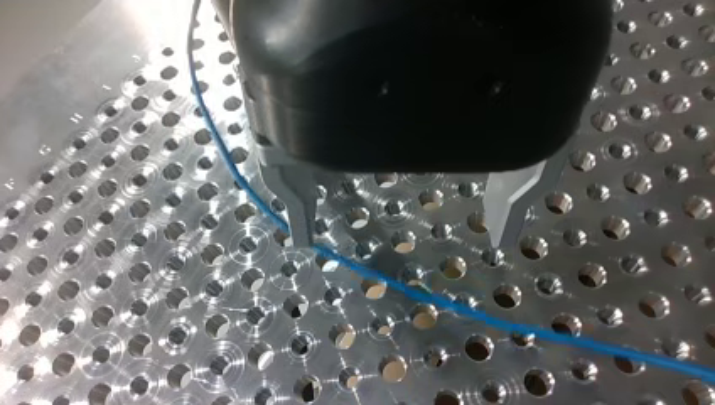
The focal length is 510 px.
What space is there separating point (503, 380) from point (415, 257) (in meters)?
0.049

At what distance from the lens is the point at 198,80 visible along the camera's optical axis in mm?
236

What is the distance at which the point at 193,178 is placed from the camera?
212 millimetres

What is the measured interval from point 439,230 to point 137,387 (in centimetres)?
11.8

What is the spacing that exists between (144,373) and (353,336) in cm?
7.3

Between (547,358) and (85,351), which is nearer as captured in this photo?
(547,358)

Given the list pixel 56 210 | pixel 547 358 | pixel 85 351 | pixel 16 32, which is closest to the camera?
pixel 547 358

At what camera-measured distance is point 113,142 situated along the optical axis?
227 millimetres

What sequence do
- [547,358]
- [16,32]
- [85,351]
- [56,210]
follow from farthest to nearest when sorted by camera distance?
[16,32] > [56,210] > [85,351] > [547,358]

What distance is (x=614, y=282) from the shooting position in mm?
167

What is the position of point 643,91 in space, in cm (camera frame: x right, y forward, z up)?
(10.7, 19.8, 4.9)

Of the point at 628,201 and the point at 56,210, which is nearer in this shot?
the point at 628,201

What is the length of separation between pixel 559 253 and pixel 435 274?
4.2cm

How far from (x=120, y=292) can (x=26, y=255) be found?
0.048 metres

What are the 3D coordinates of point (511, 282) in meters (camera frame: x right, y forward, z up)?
(0.050, 0.172, -0.022)

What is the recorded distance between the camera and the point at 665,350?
0.520ft

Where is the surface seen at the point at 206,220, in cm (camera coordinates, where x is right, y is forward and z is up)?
(-6.2, 20.2, -0.1)

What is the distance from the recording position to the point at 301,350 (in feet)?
0.576

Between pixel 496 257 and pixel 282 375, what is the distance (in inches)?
3.28

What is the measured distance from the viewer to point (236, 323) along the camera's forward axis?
0.180 meters

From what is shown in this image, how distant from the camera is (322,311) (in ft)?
0.583

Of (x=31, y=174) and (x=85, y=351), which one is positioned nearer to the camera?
(x=85, y=351)

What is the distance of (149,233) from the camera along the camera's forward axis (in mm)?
203
